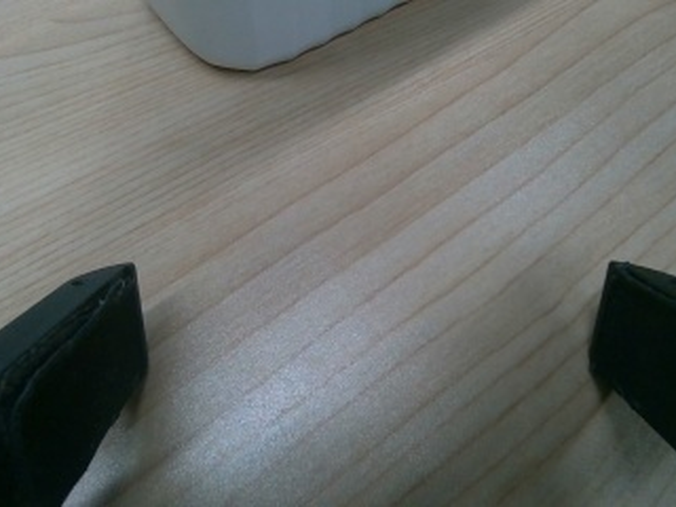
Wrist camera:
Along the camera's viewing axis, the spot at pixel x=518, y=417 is 9 cm out.
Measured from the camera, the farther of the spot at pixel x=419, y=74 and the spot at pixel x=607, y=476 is the spot at pixel x=419, y=74.
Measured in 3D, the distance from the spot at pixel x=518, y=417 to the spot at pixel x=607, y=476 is 2 cm.
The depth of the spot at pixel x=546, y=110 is 13 cm.
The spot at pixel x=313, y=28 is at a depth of 13 cm.
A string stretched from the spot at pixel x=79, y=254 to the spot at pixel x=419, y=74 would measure 10 cm.
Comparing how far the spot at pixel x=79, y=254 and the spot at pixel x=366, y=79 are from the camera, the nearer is the spot at pixel x=79, y=254.
